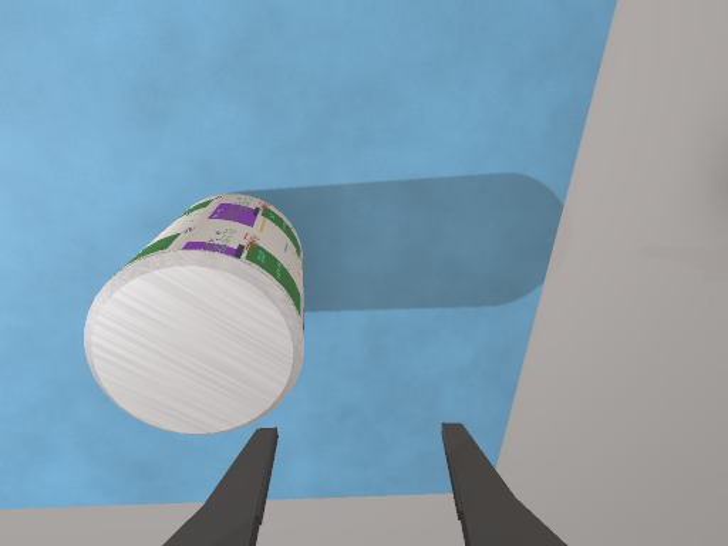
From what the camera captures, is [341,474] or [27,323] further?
[341,474]

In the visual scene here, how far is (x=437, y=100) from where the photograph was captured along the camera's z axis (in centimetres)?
23.7

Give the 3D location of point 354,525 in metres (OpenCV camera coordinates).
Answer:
(-0.007, 0.198, 0.342)

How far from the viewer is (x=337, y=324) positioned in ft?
0.91

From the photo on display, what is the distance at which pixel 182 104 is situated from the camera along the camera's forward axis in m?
0.22

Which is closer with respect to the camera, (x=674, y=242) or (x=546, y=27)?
(x=546, y=27)

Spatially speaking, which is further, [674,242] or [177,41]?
[674,242]

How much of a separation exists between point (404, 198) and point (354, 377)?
123 millimetres

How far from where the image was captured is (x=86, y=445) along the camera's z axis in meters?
0.28

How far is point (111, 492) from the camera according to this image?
29.8 cm

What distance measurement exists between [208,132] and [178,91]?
2.3 centimetres

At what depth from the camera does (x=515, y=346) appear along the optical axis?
0.988 feet

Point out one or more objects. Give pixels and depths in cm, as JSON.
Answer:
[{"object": "can", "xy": [204, 320], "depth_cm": 14.6}]

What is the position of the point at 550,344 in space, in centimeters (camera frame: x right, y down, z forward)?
(13.2, 5.1, 30.7)

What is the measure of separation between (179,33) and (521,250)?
0.22 metres

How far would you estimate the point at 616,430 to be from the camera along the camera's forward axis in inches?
13.57

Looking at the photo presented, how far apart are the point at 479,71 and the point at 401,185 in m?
0.07

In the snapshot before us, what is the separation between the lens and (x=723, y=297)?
0.31 metres
